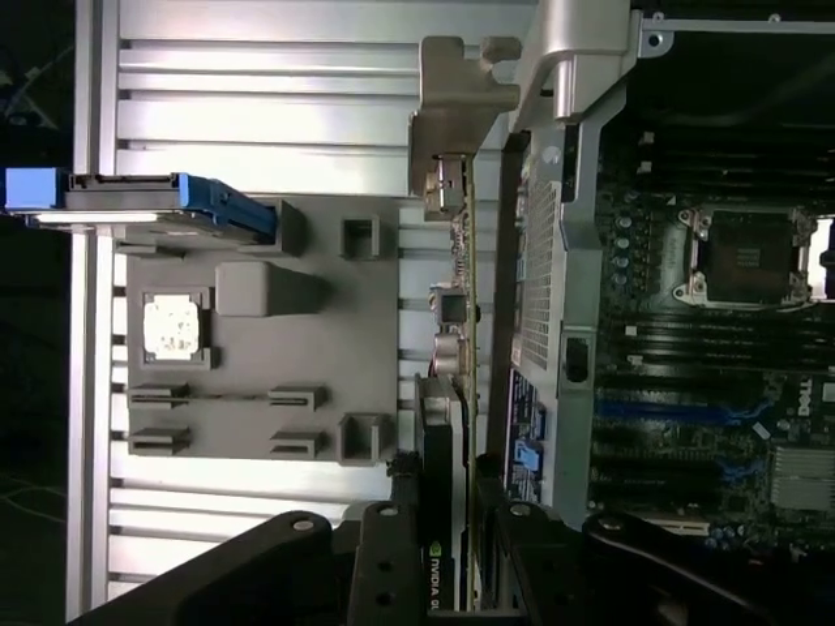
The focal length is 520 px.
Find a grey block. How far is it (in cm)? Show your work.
Position in the image: (253, 287)
Opposite edges: (272, 264), (272, 316)
Apparent size = 316 - 264 = 52 px
Actual size: about 2.7 cm
Distance from the camera = focal length * actual size / apparent size = 520 * 2.7 / 52 = 27.0 cm
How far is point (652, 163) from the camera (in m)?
0.364
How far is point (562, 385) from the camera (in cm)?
23.2
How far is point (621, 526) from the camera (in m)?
0.100
